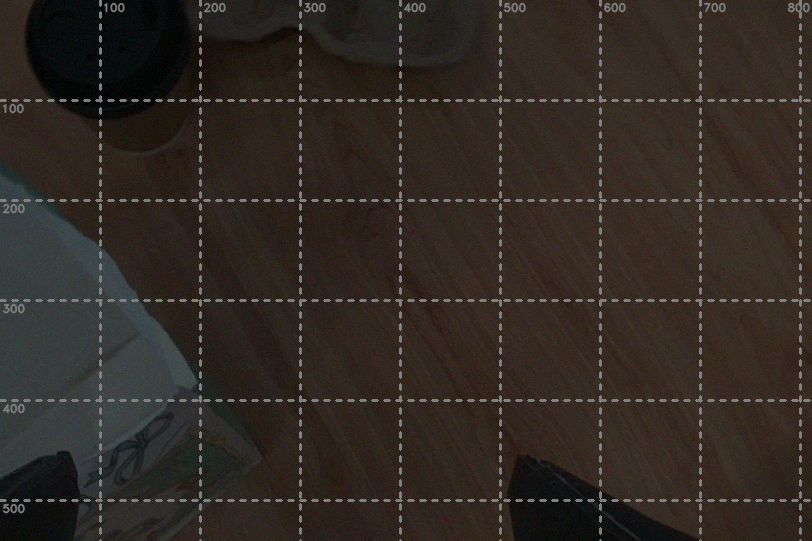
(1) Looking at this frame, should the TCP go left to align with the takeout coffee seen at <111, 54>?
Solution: Yes
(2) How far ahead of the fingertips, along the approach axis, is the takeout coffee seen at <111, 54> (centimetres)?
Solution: 30.6 centimeters forward.
